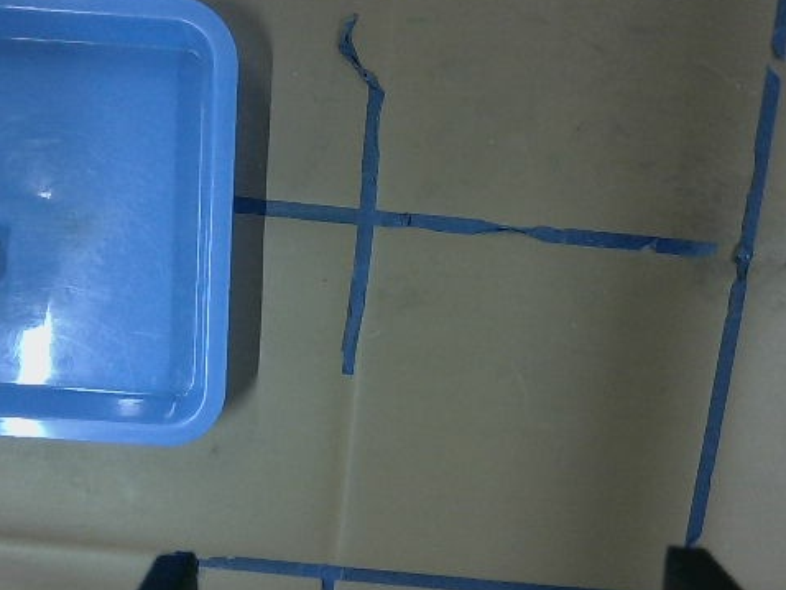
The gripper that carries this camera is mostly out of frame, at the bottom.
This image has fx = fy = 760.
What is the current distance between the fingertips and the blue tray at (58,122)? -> roughly 16 in
